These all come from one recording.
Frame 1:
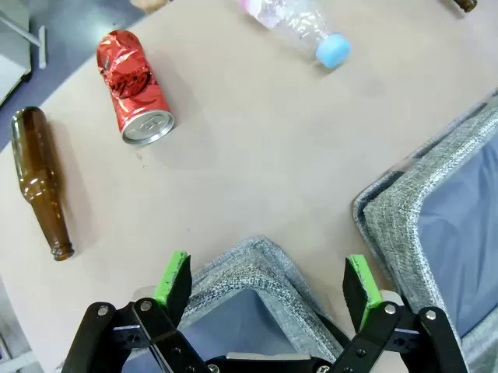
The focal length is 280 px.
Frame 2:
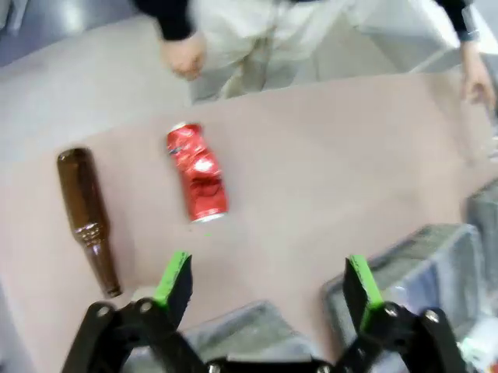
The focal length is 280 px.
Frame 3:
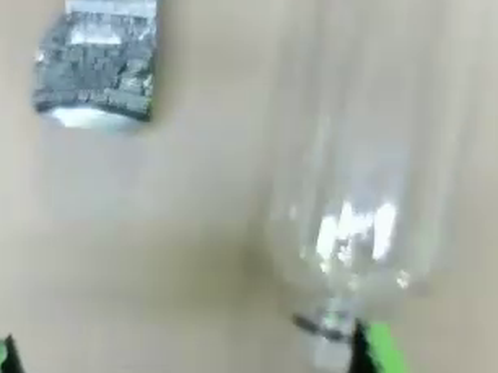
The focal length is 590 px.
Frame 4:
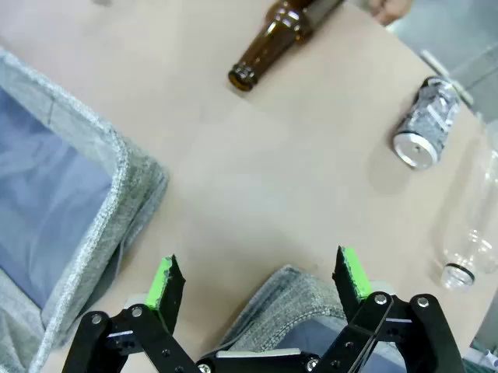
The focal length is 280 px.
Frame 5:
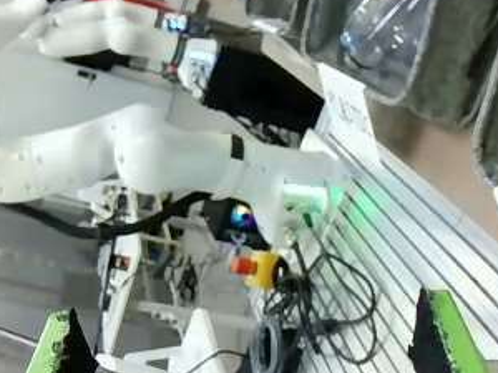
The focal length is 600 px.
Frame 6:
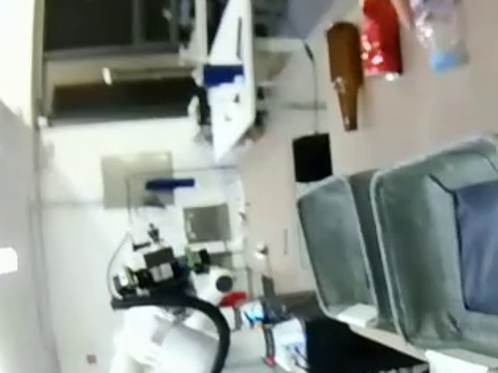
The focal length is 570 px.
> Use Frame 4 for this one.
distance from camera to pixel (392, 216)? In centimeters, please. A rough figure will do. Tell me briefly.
Roughly 27 cm.
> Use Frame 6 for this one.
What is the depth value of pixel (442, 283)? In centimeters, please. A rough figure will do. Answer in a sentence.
I'd estimate 65 cm.
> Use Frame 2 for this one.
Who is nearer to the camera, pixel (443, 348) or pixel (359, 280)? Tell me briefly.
Closer: pixel (443, 348)
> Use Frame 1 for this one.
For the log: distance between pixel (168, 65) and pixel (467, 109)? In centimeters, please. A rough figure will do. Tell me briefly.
approx 35 cm
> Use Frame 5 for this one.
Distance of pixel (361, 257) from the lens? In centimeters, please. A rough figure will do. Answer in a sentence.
Pixel (361, 257) sits about 92 cm away.
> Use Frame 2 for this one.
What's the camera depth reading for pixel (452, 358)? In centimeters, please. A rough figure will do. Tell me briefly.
Maybe 6 cm.
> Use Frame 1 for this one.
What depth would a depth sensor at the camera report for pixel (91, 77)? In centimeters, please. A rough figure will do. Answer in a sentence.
It's about 29 cm away.
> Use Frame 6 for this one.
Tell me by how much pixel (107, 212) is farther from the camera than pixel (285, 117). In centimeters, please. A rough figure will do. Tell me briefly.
268 cm.
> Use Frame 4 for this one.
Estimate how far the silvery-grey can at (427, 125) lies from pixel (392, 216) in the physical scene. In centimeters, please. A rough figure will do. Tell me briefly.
Best guess: 10 cm.
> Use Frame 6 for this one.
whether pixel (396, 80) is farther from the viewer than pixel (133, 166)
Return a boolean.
false
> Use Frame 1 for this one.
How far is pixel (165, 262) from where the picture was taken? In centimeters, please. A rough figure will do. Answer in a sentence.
I'd estimate 25 cm.
